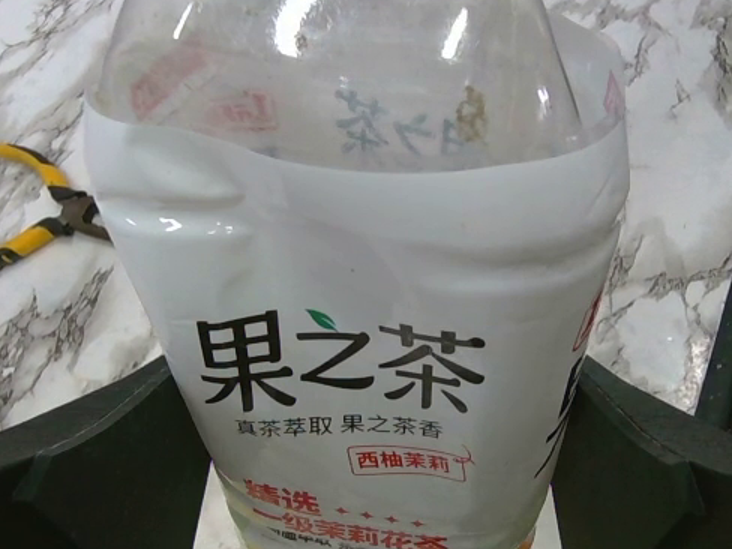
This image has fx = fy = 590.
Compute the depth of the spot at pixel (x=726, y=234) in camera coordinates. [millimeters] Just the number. 340
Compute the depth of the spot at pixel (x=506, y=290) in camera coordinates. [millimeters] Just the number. 76
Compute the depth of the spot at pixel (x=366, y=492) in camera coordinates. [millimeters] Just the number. 108
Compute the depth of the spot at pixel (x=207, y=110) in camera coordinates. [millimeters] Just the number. 81
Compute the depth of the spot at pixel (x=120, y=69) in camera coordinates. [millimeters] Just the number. 83
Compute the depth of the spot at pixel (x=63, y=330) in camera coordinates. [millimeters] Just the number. 407
